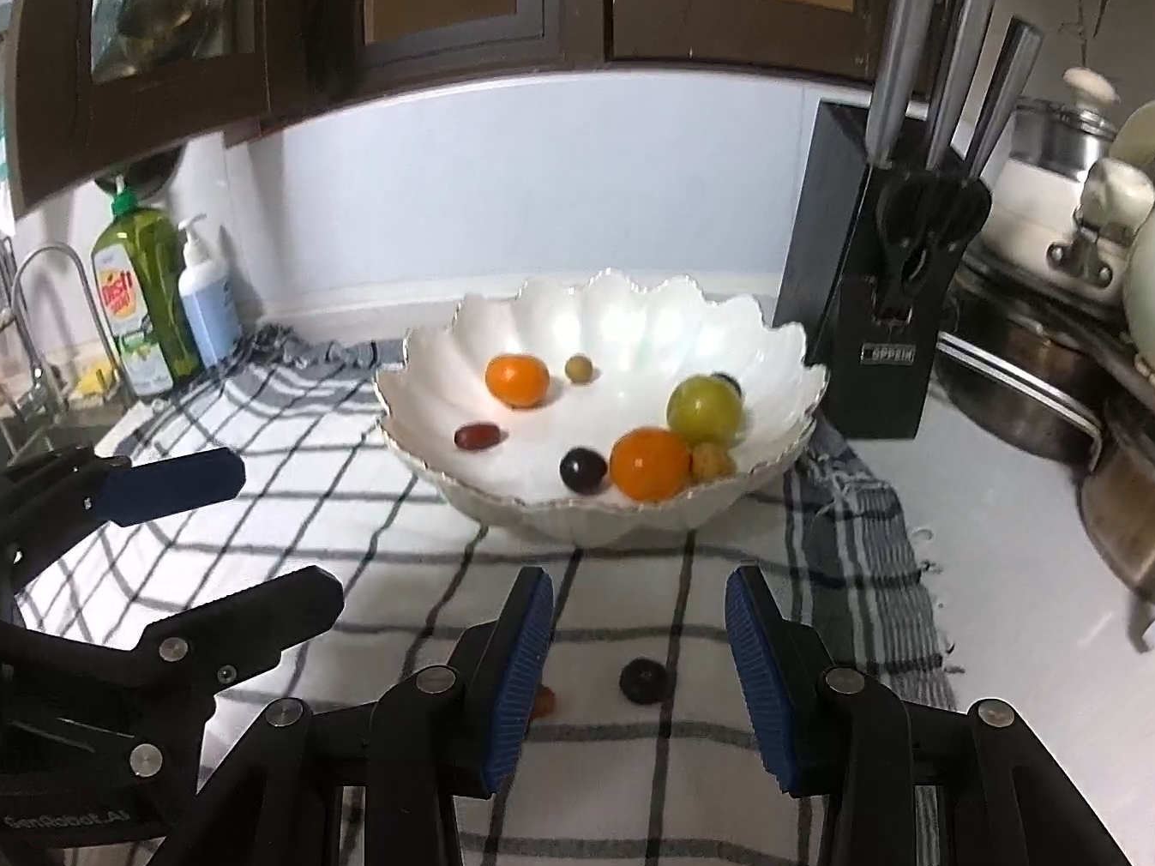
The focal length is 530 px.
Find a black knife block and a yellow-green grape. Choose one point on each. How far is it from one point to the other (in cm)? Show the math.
Black knife block: pixel (833, 271), depth: about 31.2 cm
Yellow-green grape: pixel (705, 406), depth: about 32.0 cm
Difference in the image plane: about 12.2 cm
Depth difference = 32.0 - 31.2 = 0.8 cm
Straight-line distance = sqrt(difference in the image plane^2 + depth difference^2) = sqrt(12.2^2 + 0.8^2) = 12.2 cm
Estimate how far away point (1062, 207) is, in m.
0.265
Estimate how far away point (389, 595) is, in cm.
25.3
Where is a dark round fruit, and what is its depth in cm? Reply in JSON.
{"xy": [580, 468], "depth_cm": 29.9}
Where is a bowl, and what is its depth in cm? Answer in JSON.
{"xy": [642, 340], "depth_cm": 43.3}
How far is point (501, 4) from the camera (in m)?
0.433
